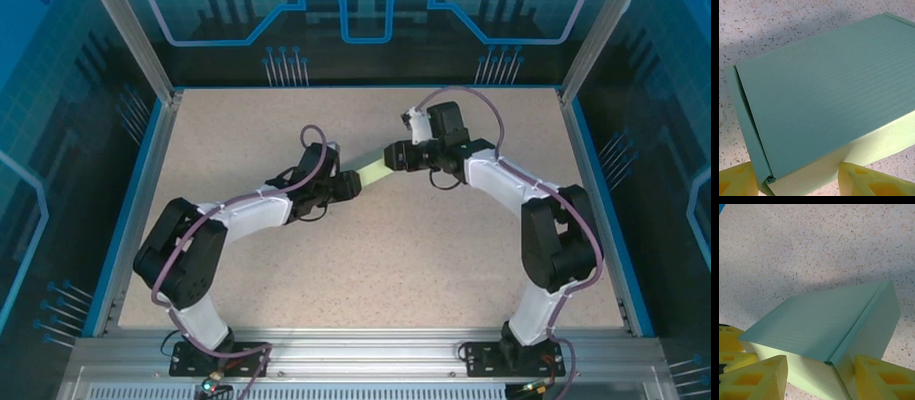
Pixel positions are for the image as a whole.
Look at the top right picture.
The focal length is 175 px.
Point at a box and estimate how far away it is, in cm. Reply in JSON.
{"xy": [842, 89], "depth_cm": 9.8}
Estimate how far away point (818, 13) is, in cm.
22.6
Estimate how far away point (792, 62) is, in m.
0.121
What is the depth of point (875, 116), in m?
0.085
